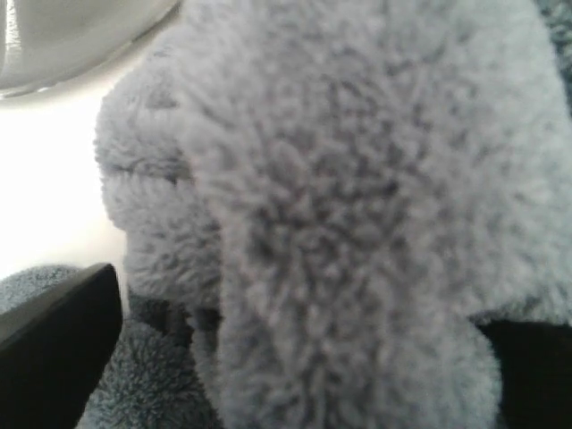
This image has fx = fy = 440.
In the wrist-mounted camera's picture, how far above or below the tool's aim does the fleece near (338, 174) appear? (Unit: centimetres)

Up by 5 cm

